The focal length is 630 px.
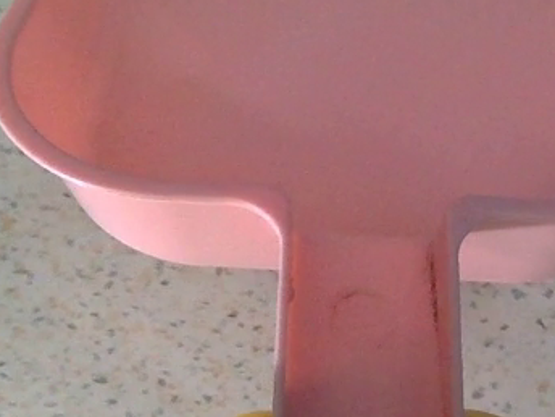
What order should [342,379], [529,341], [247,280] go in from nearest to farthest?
[342,379], [529,341], [247,280]

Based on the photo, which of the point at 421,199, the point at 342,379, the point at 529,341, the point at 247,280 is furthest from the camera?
the point at 247,280

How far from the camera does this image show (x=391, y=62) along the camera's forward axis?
0.152 metres

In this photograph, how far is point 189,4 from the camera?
161mm

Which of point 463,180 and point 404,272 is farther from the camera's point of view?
point 463,180

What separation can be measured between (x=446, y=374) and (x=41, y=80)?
0.093 meters

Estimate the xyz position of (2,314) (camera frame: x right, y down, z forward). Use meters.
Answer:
(-0.093, 0.036, 0.228)

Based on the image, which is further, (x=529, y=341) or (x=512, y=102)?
(x=529, y=341)

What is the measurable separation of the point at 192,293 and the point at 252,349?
0.091 feet

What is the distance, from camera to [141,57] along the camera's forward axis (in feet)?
0.506

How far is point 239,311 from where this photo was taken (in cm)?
21.3

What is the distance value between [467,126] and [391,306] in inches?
2.74

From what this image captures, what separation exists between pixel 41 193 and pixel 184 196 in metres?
0.154

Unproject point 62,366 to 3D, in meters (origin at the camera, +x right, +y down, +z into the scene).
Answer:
(-0.071, 0.053, 0.220)

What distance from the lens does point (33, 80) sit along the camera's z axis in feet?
0.405

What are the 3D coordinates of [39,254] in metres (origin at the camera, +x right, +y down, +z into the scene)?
(-0.082, 0.016, 0.230)

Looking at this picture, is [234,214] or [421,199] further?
[421,199]

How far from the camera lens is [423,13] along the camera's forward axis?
0.513 ft

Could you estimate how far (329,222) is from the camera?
0.135 metres

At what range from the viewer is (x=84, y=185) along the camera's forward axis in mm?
100

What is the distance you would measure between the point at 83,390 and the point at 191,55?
0.123 meters

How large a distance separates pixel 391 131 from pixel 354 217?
0.93 inches

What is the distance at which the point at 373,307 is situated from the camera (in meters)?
0.088
